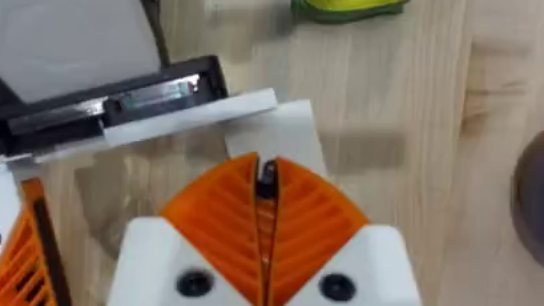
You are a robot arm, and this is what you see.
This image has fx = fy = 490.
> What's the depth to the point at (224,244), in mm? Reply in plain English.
Measured from the camera, the point at (224,244) is 148 millimetres away.
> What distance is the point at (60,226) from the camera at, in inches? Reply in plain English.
From the lens, the point at (60,226) is about 15.4 inches away.
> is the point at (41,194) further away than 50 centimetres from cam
No
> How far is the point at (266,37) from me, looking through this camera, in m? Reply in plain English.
The point at (266,37) is at a depth of 0.388 metres.
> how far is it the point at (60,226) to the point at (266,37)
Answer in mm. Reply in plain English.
The distance separating the point at (60,226) and the point at (266,37) is roughly 227 millimetres.
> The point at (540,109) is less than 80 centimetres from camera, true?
Yes
